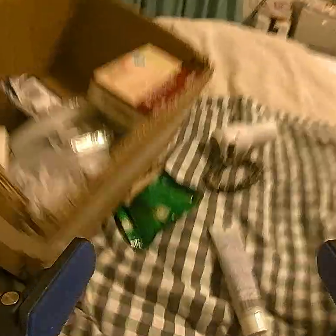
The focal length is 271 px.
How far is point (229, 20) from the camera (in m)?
2.198
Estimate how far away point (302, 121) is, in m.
0.449
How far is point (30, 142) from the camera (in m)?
0.191
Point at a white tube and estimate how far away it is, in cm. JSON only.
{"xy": [240, 282], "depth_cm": 21.3}
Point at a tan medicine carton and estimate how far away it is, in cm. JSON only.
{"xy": [135, 78], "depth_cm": 24.4}
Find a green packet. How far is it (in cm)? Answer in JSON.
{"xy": [156, 209], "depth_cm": 25.3}
